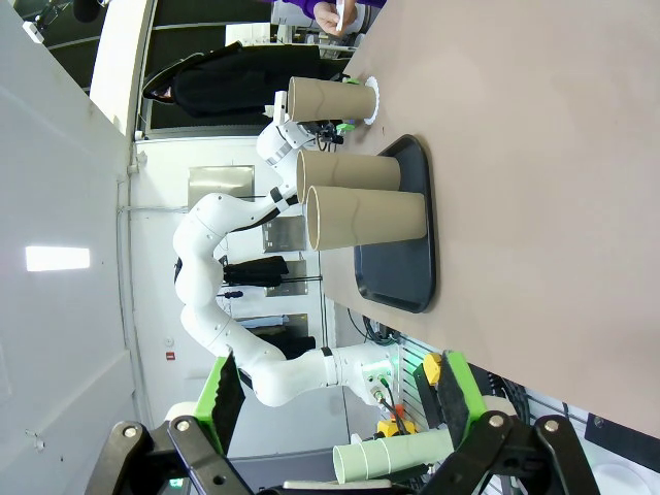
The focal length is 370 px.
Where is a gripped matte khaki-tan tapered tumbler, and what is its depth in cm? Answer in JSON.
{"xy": [344, 217], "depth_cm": 45.6}
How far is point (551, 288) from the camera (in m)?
0.289
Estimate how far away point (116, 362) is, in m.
3.265
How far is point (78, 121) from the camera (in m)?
2.428
